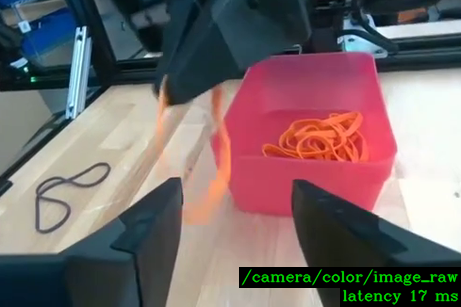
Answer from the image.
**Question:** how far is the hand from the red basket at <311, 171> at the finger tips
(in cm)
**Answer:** 11.2 cm.

